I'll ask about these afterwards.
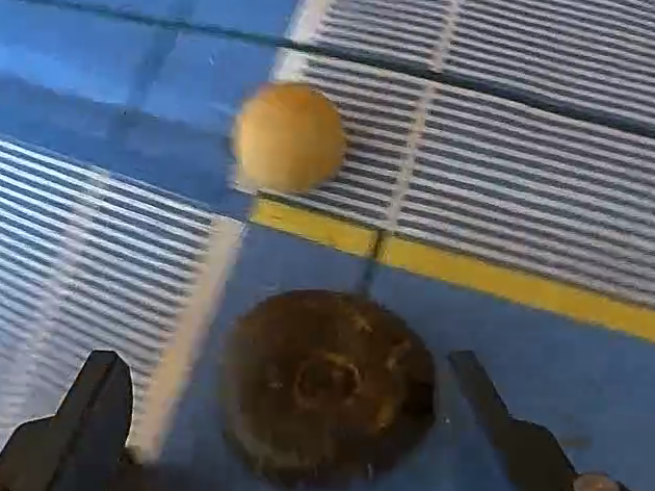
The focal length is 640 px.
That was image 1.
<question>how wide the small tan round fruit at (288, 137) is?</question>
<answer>1.1 in</answer>
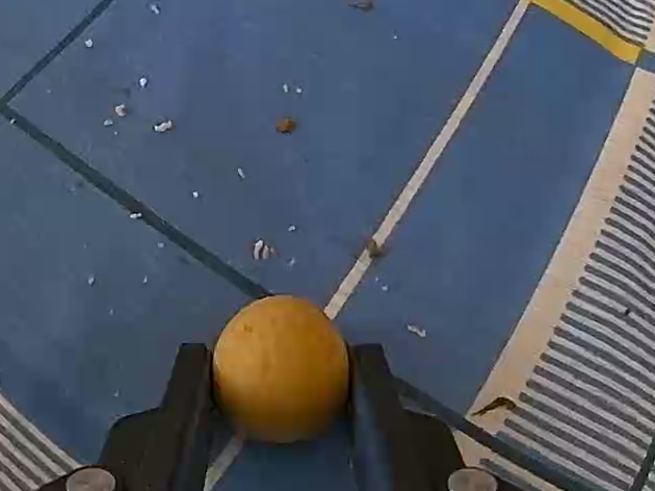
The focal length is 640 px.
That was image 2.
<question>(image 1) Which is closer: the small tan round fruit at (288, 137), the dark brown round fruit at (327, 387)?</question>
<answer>the dark brown round fruit</answer>
